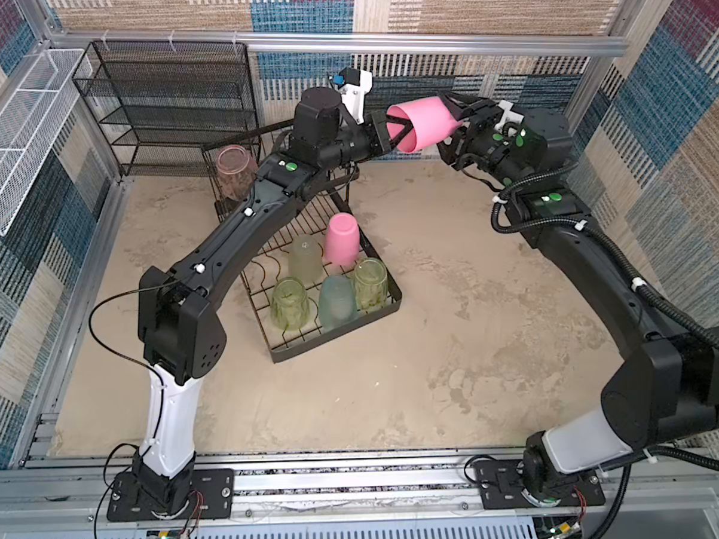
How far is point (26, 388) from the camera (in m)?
0.88
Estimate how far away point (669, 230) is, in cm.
85.9
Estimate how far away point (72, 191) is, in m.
1.06
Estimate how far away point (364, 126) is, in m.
0.70
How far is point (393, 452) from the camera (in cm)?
81.3
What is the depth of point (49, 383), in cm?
92.3
